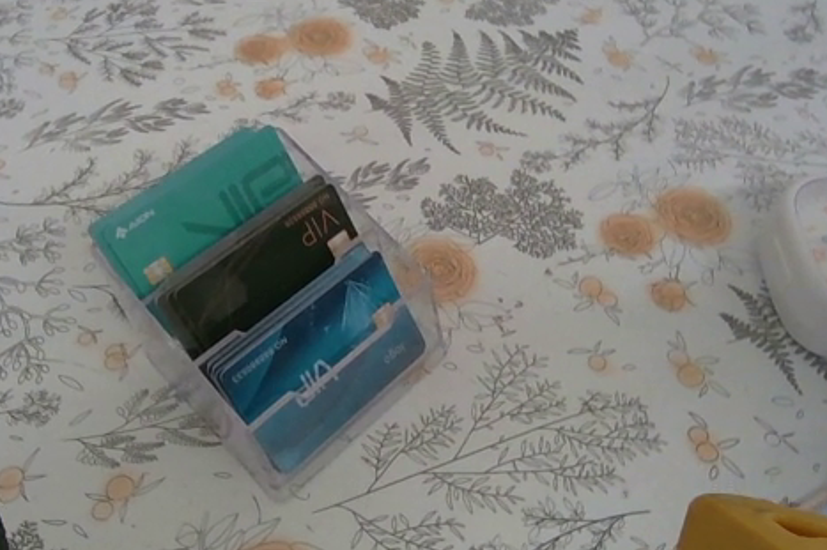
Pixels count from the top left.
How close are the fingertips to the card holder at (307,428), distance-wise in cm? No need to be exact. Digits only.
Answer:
20
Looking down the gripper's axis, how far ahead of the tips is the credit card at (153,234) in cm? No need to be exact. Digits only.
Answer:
20
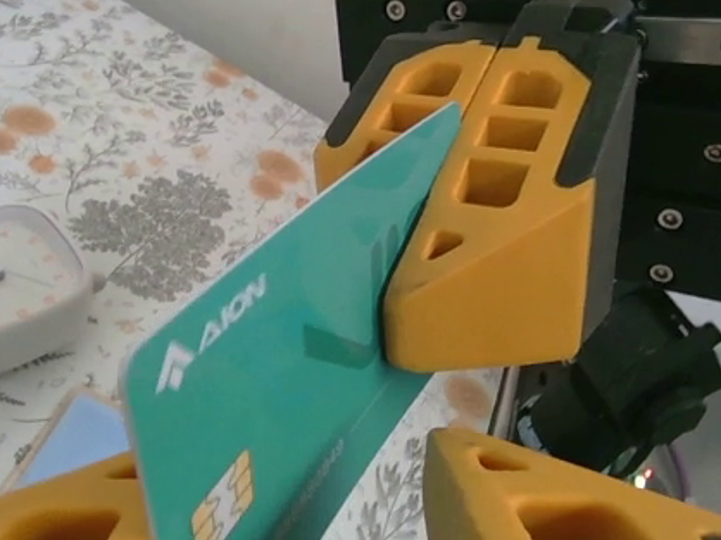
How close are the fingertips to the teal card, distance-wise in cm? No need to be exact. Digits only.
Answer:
2
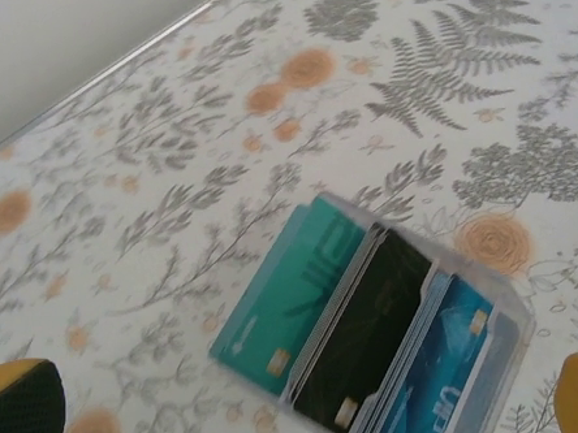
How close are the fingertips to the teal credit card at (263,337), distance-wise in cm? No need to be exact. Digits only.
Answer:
15
